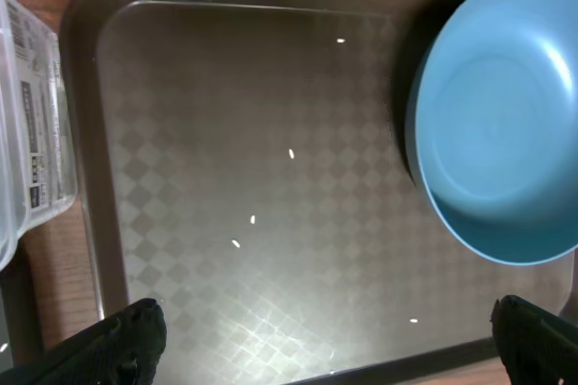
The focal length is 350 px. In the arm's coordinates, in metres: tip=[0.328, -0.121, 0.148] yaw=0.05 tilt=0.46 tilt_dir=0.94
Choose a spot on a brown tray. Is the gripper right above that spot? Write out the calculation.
Brown tray: pixel (239, 113)
Spot straight below the gripper: (257, 218)
Gap right in the picture: about -0.012 m
Gap up in the picture: about 0.071 m
Picture right, in the arm's axes = (cos(yaw), sin(yaw)) = (cos(0.05), sin(0.05)) = (0.999, 0.050)
Picture up, in the arm's axes = (-sin(yaw), cos(yaw)) = (-0.050, 0.999)
Move = gap right * picture right + gap up * picture up = -0.012 * (0.999, 0.050) + 0.071 * (-0.050, 0.999) = (-0.016, 0.070) m
Goal = tip + move = (0.328, -0.121) + (-0.016, 0.070) = (0.312, -0.051) m
Distance to move = sqrt((-0.016)^2 + 0.070^2) = 0.072 m
Lined up (within 0.02 m)? 0.072 >= 0.02, so no
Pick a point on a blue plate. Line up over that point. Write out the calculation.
Blue plate: pixel (527, 103)
Spot straight below the gripper: (257, 218)
Gap right in the picture: about 0.226 m
Gap up in the picture: about 0.091 m
Picture right, in the arm's axes = (cos(yaw), sin(yaw)) = (cos(0.05), sin(0.05)) = (0.999, 0.050)
Picture up, in the arm's axes = (-sin(yaw), cos(yaw)) = (-0.050, 0.999)
Move = gap right * picture right + gap up * picture up = 0.226 * (0.999, 0.050) + 0.091 * (-0.050, 0.999) = (0.221, 0.102) m
Goal = tip + move = (0.328, -0.121) + (0.221, 0.102) = (0.549, -0.019) m
Distance to move = sqrt(0.221^2 + 0.102^2) = 0.243 m
Lined up before moving (within 0.02 m)? 0.243 >= 0.02, so no
